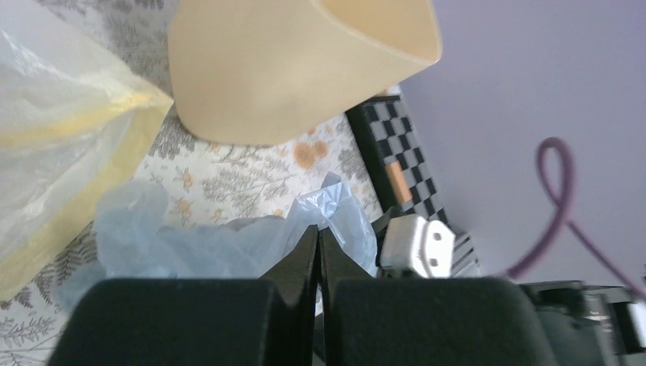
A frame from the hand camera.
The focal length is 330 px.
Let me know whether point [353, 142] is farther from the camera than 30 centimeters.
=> yes
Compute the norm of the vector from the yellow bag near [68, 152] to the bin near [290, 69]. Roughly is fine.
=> 23 centimeters
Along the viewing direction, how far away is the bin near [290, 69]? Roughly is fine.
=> 28 centimeters
